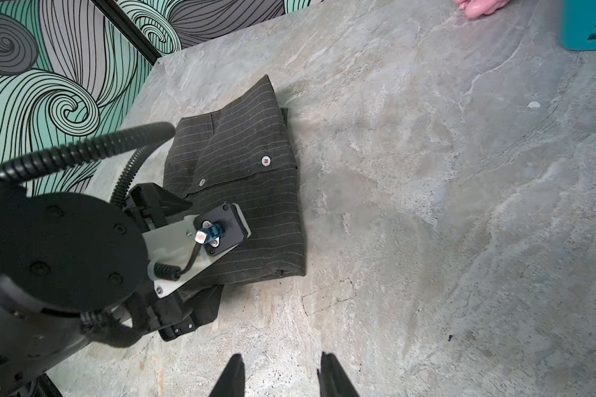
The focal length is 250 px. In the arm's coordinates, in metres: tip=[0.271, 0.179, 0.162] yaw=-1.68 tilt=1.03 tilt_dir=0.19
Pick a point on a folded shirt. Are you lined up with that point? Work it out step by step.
Folded shirt: pixel (253, 203)
Where the gripper would land if it went straight down: (356, 366)
Offset right in the picture ≈ -0.100 m
Offset up in the picture ≈ 0.172 m
Picture right, in the arm's axes = (cos(yaw), sin(yaw)) = (cos(-1.68), sin(-1.68)) = (-0.109, -0.994)
Picture up, in the arm's axes = (-sin(yaw), cos(yaw)) = (0.994, -0.109)
Move = offset right × picture right + offset up × picture up = -0.100 × (-0.109, -0.994) + 0.172 × (0.994, -0.109) = (0.182, 0.081) m
Goal = tip + move = (0.271, 0.179) + (0.182, 0.081) = (0.453, 0.260) m
Length of the move = √(0.182² + 0.081²) = 0.199 m
Lined up (within 0.02 m)? 0.199 ≥ 0.02, so no
